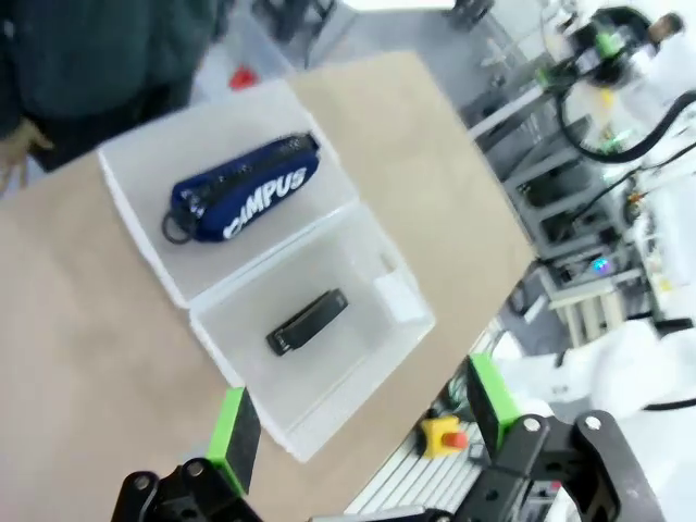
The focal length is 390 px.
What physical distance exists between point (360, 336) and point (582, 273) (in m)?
2.54

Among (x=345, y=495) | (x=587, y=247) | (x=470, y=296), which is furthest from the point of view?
(x=587, y=247)

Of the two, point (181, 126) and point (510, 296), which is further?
point (510, 296)

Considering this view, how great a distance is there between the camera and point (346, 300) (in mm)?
541

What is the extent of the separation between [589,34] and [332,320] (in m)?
0.55

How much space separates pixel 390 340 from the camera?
590 millimetres

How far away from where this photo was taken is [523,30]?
122.64 inches

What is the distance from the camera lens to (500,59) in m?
3.05

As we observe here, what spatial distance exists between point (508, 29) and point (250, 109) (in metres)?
3.84

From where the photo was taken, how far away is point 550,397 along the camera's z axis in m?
0.75

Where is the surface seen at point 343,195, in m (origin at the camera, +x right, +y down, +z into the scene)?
(-0.008, -0.103, 0.559)

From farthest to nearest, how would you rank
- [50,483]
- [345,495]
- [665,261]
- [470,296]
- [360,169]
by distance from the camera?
[665,261]
[470,296]
[360,169]
[345,495]
[50,483]

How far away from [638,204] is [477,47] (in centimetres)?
195.4

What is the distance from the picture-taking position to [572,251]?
2.42m

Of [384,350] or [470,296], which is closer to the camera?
[384,350]

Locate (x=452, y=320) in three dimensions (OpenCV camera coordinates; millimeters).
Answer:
(190, 96, 701)

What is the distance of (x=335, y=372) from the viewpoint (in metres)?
0.54

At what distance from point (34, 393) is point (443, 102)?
95.5cm

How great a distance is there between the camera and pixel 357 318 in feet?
1.93

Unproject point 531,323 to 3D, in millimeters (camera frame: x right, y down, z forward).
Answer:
(1173, 360, 2342)

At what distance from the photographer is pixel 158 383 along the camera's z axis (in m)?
0.41

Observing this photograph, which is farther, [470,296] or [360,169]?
[470,296]

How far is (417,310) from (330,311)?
5.65 inches
